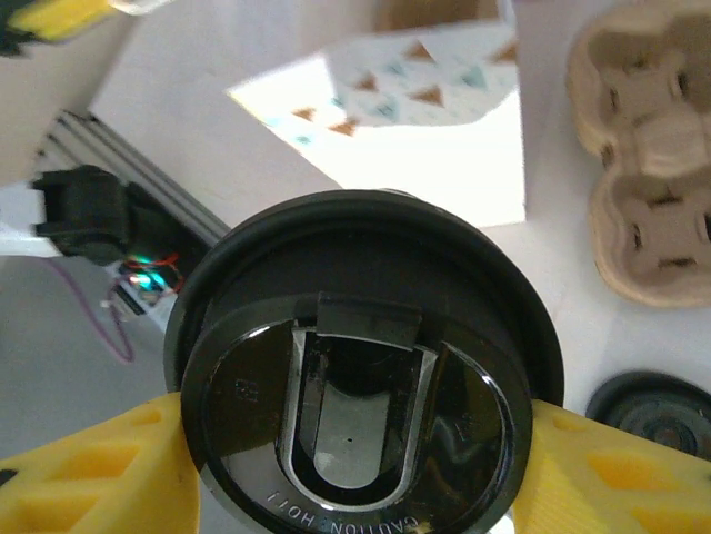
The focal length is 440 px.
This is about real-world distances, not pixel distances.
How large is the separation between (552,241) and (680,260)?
0.301 feet

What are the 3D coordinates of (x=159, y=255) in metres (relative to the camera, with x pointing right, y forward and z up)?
(-0.228, 0.512, 0.014)

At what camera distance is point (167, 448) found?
7.5 centimetres

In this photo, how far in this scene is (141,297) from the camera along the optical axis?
1.777ft

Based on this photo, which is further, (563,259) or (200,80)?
(200,80)

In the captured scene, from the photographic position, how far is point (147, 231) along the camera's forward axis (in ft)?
1.594

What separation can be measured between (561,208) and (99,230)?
0.424 metres

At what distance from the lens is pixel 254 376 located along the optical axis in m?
0.081

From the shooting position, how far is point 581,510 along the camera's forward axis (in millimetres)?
65

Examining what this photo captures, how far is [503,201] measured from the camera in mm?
329

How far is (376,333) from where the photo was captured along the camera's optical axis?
0.071 m

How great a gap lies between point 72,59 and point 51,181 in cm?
34.4

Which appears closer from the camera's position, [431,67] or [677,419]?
[431,67]

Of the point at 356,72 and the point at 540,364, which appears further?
the point at 356,72

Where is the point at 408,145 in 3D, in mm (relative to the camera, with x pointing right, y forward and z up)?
(29, 233, 65)

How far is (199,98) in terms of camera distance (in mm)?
558

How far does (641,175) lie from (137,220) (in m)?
0.469
